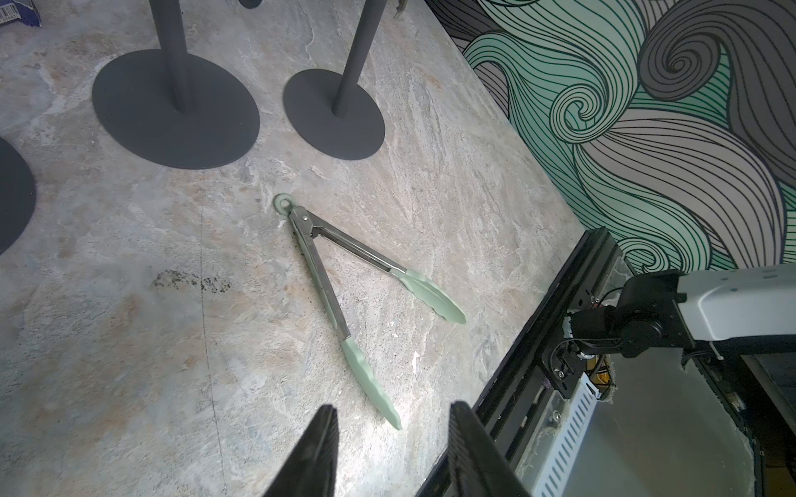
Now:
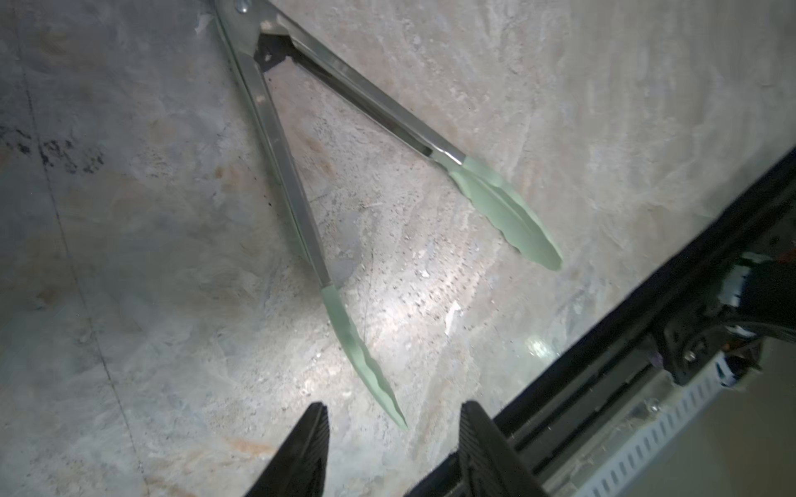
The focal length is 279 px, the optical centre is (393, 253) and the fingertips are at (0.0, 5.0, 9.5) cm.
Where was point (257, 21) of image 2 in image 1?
[308, 221]
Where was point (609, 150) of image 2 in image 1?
[477, 263]
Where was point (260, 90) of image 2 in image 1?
[310, 241]
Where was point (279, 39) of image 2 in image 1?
[316, 228]
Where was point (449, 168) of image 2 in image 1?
[399, 276]
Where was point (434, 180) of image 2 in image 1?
[392, 284]
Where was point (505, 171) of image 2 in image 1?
[427, 277]
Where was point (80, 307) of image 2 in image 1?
[205, 367]
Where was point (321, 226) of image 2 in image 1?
[340, 308]
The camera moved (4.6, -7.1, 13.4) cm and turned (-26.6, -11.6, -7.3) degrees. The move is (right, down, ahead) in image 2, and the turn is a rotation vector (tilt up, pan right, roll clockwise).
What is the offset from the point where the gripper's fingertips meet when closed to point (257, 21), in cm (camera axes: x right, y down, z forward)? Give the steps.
In image 1: (308, 221)
Lens distortion: small
Corrected for the turn = (308, 221) rotated by (26.6, 11.6, 7.3) degrees = (372, 66)
Disparity in x = 372 − 257 = 115 px
Pixels from centre = 372 − 393 = -21 px
Depth = (focal length × move right − pixels from centre × move ahead) ÷ disparity = (279 × 4.6 − (-21) × 13.4) ÷ 115 = (1283.4 − (-281.4)) ÷ 115 = 1564.8 ÷ 115 = 13.6 cm
Right of the camera ≈ -6.6 cm
Down from the camera ≈ -10.6 cm
Offset = (right, down, depth) − fingertips = (-6.6, -10.6, 13.6) − (0.0, 5.0, 9.5) = (-6.6, -15.6, 4.1) cm
Would the fingertips close on that exact spot? no
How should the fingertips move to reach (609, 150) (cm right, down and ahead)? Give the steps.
In image 1: (477, 263)
Lens distortion: small
Corrected for the turn = (477, 263) rotated by (26.6, 11.6, 7.3) degrees = (563, 137)
Disparity in x = 563 − 609 = -46 px
Pixels from centre = 563 − 393 = 170 px
Depth = (focal length × move right − pixels from centre × move ahead) ÷ disparity = (279 × 4.6 − 170 × 13.4) ÷ (-46) = (1283.4 − 2278) ÷ (-46) = -994.6 ÷ (-46) = 21.6 cm
Right of the camera ≈ 16.8 cm
Down from the camera ≈ -7.5 cm
Offset = (right, down, depth) − fingertips = (16.8, -7.5, 21.6) − (0.0, 5.0, 9.5) = (16.8, -12.5, 12.1) cm
Would the fingertips close on that exact spot? no
